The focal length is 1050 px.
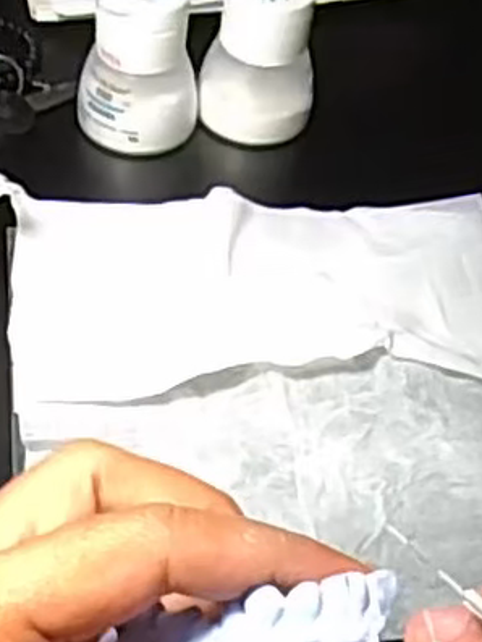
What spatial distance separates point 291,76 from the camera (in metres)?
0.46

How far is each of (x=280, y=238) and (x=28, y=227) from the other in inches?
3.67

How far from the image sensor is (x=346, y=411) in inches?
13.81

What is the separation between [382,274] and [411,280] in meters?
0.01

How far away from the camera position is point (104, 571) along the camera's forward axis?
0.18 m

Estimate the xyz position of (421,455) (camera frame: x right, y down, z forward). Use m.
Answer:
(0.058, 0.043, 0.341)

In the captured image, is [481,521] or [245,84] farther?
[245,84]

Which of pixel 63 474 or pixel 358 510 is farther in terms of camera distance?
pixel 358 510

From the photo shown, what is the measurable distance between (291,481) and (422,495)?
0.04 meters

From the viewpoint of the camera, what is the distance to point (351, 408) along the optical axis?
35.3cm

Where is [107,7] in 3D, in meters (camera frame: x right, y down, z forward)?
(-0.051, -0.119, 0.409)

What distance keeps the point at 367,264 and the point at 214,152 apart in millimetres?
121

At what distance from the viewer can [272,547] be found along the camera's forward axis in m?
0.19

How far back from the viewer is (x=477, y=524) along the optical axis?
32.9 centimetres

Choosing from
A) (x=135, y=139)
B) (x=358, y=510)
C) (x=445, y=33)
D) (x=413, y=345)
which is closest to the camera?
(x=358, y=510)

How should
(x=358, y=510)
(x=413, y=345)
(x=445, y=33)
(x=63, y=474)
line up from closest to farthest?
(x=63, y=474) < (x=358, y=510) < (x=413, y=345) < (x=445, y=33)

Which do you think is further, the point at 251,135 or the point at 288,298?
the point at 251,135

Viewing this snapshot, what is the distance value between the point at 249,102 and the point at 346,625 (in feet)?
1.01

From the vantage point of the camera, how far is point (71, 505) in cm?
21.4

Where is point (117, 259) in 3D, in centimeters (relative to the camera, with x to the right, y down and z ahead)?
(-4.3, -2.1, 36.9)

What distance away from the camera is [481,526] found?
0.33 m

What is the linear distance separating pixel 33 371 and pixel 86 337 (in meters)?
0.02

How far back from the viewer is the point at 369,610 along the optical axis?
195mm
